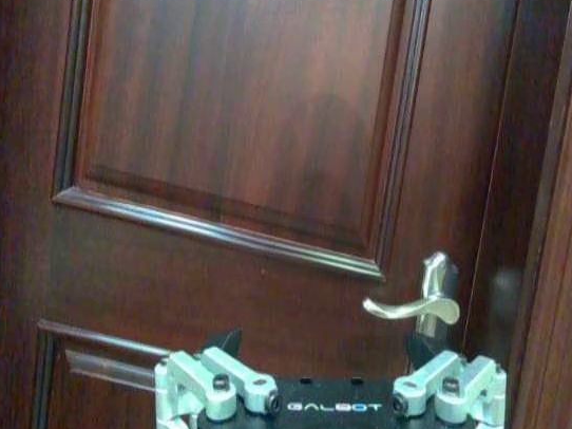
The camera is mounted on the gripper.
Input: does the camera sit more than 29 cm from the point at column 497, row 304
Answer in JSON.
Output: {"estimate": true}
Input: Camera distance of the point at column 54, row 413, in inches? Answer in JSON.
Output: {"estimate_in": 18.5}
